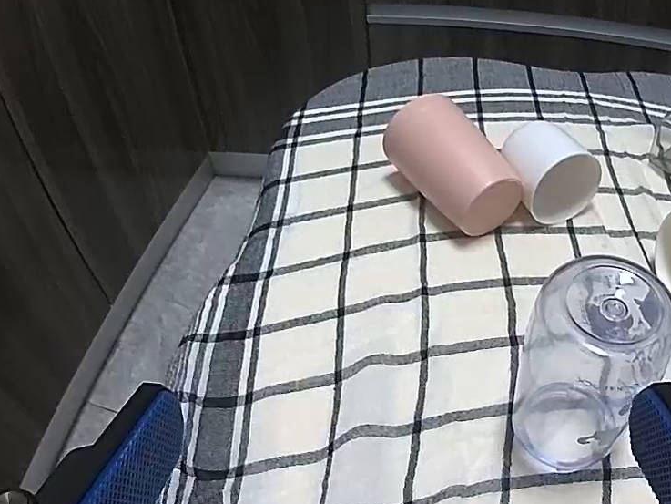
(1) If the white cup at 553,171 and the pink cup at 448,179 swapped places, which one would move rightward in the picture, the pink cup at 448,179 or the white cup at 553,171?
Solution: The pink cup
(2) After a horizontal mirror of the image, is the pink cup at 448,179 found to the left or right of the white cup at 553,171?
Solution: Right
